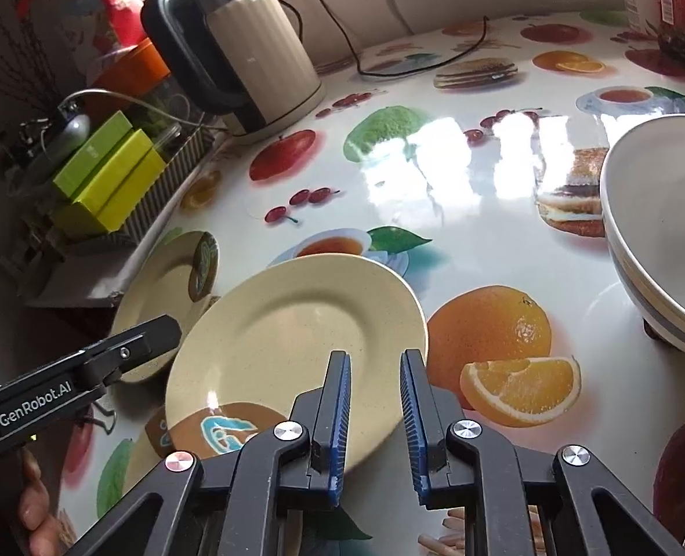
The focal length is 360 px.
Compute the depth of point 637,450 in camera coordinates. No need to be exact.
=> 0.10 meters from the camera.
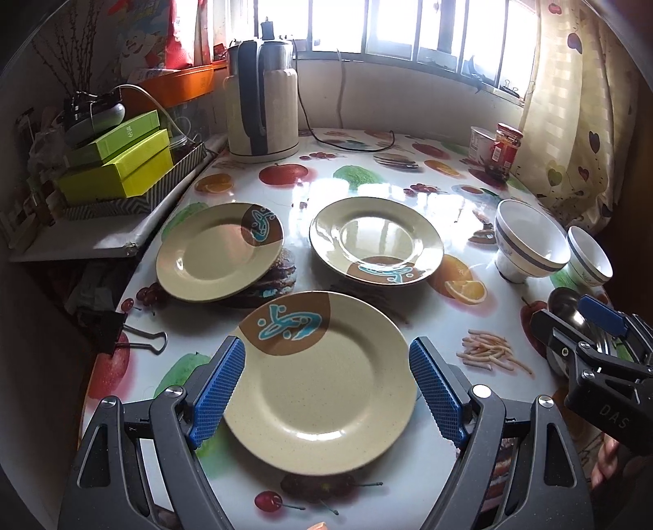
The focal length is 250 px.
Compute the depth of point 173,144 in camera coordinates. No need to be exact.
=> 0.40 meters from the camera.
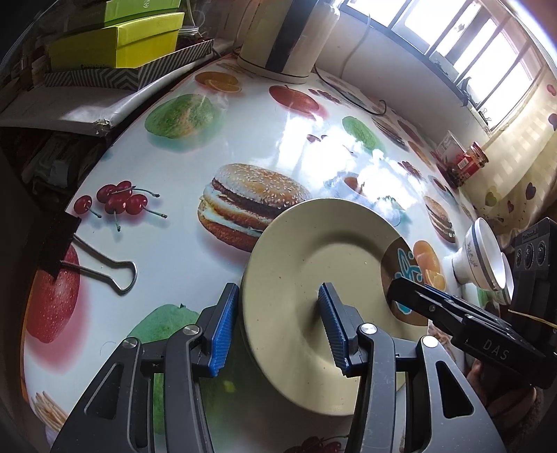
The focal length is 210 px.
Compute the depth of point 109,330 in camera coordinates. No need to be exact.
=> 0.09 meters from the camera.
